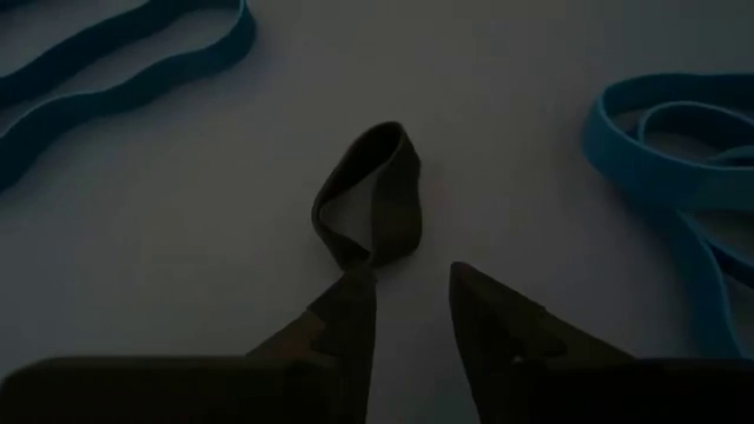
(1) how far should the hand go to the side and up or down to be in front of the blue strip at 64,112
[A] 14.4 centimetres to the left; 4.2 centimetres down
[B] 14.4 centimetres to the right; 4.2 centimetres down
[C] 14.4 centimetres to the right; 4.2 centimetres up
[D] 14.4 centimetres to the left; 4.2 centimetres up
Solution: D
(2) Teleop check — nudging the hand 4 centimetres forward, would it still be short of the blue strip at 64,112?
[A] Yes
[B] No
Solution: A
